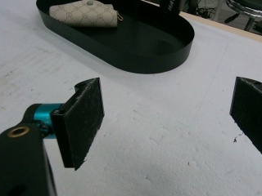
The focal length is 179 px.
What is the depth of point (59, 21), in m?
0.265
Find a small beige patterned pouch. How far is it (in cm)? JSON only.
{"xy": [83, 15], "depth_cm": 29.3}
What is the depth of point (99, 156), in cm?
16.4
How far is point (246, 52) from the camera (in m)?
0.306
